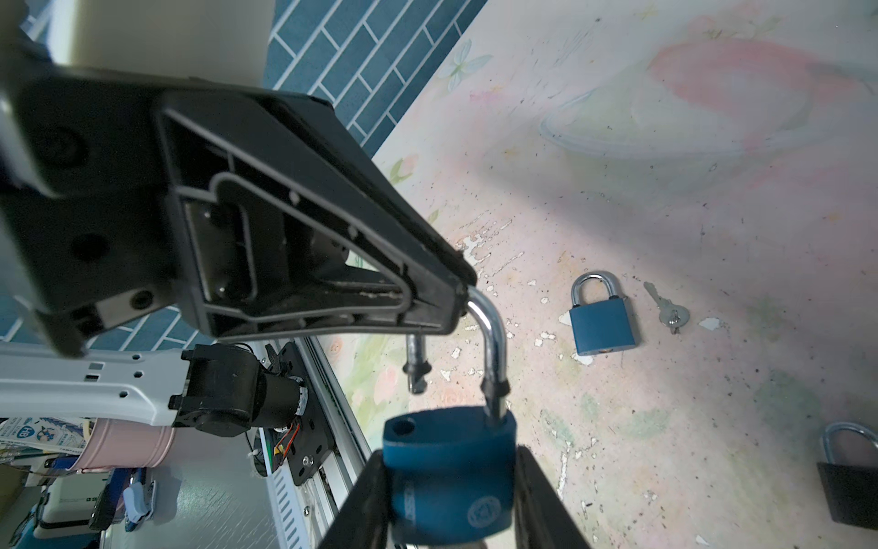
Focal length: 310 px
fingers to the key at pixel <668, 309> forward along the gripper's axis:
15.6 centimeters
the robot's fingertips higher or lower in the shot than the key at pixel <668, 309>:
lower
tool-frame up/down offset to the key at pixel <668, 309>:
4.2 centimeters down
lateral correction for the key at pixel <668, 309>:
right
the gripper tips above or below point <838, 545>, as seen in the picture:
above
